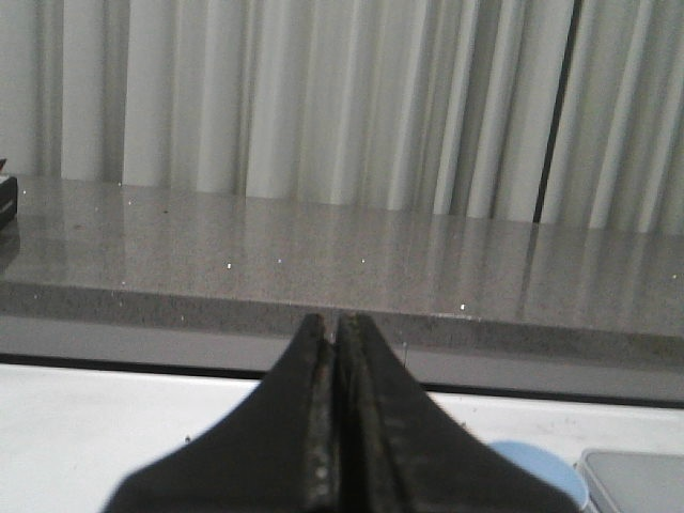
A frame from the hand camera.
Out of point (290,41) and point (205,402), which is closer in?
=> It looks like point (205,402) is nearer.
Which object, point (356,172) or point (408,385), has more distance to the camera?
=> Point (356,172) is more distant.
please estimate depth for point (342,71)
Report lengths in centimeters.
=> That's 112.1 cm.
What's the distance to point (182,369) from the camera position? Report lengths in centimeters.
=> I'd estimate 61.1 cm.
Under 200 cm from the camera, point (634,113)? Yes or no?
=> Yes
